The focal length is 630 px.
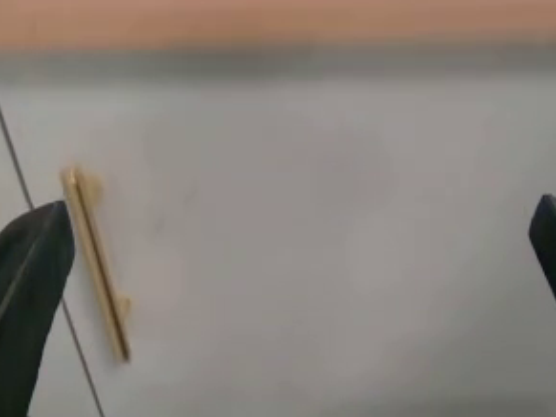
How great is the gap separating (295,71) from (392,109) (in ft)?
0.171

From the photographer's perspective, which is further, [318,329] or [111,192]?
[318,329]

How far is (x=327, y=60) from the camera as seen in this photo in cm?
28.4

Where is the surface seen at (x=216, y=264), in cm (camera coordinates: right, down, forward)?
(-3.7, 3.4, 36.8)

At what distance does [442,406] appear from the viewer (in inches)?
19.17

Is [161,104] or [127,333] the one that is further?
[127,333]

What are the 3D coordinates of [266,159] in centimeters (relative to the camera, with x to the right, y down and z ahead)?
(-0.6, -2.4, 31.9)

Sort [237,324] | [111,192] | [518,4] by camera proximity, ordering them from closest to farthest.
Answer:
[518,4], [111,192], [237,324]

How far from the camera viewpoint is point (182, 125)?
302mm

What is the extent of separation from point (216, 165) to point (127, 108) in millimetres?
54

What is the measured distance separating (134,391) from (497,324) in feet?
0.875

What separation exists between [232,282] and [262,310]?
1.34 inches

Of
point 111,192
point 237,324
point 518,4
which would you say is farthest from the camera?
point 237,324

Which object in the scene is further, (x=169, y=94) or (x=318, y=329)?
(x=318, y=329)

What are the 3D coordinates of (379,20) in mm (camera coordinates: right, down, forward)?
(42, -79, 266)

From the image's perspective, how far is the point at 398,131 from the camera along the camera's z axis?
0.311 metres

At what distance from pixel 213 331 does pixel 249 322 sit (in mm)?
27

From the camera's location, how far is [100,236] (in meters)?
0.348

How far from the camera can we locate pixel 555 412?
0.500 meters

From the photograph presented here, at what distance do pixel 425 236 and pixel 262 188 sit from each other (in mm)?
101

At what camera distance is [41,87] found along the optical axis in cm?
28.6

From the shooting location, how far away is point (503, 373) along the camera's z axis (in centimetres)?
45.9

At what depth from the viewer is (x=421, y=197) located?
34.1 centimetres
